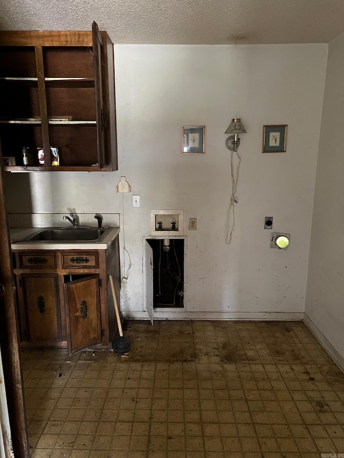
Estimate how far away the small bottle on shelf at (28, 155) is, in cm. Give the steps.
Edge pixels: (26, 146), (28, 166)
Actual size ≈ 15.6 cm
Size in the image = sqrt((28 - 26)^2 + (166 - 146)^2) = 20 px
Focal length ≈ 320 px
Distance from the camera = focal length * actual size / size in the image = 320 * 15.6 / 20 = 249.6 cm
